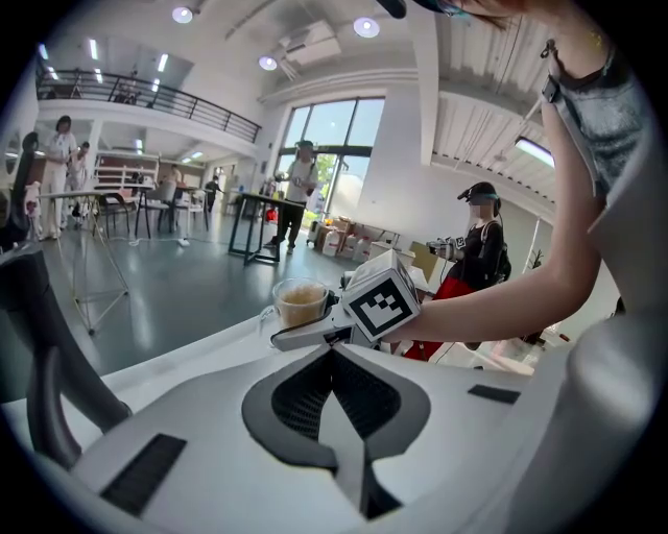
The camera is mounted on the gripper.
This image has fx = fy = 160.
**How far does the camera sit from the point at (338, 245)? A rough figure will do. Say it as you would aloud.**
eleven feet

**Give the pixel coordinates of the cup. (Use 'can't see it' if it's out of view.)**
(302, 306)

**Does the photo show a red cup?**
no

